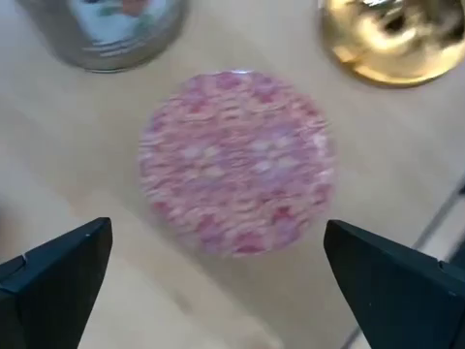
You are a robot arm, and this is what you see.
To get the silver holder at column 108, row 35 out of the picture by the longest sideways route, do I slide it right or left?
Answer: Right
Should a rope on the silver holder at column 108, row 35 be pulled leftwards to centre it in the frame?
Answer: No
